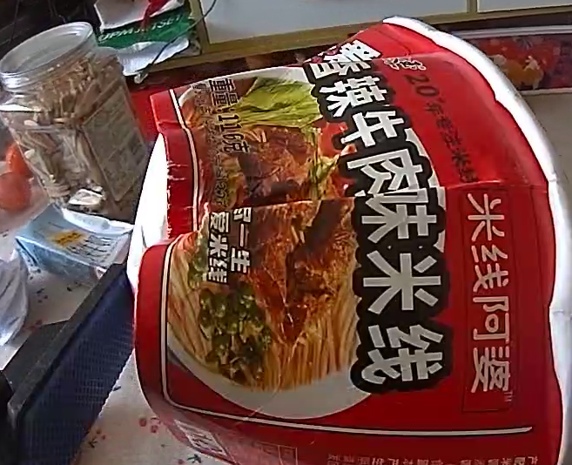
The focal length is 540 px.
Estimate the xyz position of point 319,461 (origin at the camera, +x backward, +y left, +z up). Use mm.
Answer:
(-100, -5, -46)

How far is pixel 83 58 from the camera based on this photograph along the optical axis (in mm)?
367

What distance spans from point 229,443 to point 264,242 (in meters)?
0.043

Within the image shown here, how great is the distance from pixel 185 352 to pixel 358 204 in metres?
0.046

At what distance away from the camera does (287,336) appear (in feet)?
0.333

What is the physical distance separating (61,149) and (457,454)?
38.2 centimetres

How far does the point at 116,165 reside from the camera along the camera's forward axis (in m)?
0.416

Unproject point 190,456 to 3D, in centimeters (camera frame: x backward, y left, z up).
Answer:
(-28.8, 5.7, -13.0)

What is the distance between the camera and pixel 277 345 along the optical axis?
0.102 meters

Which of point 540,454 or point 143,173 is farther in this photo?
point 143,173

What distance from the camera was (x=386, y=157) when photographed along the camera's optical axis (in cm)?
10.8

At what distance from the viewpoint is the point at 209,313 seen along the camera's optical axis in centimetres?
10.5

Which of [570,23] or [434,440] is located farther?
[570,23]

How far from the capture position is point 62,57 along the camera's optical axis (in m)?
0.356

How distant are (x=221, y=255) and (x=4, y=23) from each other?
1109 mm

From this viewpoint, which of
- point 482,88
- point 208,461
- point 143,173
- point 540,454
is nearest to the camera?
point 540,454

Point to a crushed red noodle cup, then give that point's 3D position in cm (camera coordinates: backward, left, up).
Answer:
(355, 253), at (-10.2, -1.3, -0.4)

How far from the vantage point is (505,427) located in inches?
3.60
